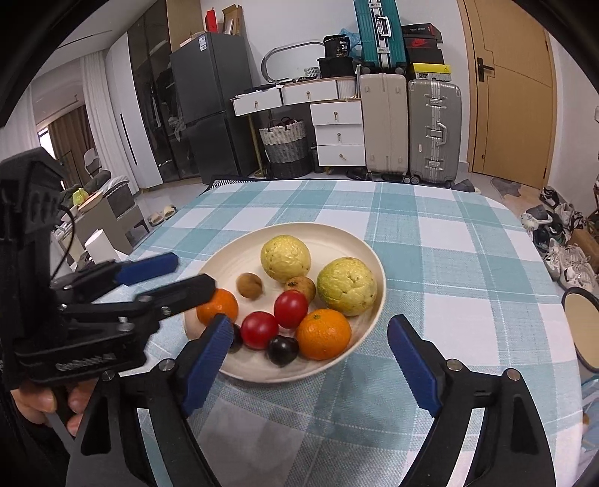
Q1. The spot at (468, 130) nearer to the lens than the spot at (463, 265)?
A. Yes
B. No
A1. B

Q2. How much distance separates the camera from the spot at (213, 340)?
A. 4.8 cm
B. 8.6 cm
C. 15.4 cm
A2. B

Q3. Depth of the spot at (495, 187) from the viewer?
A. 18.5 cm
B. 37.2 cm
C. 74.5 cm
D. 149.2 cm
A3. D

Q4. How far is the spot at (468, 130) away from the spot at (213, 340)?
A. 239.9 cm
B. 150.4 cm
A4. A

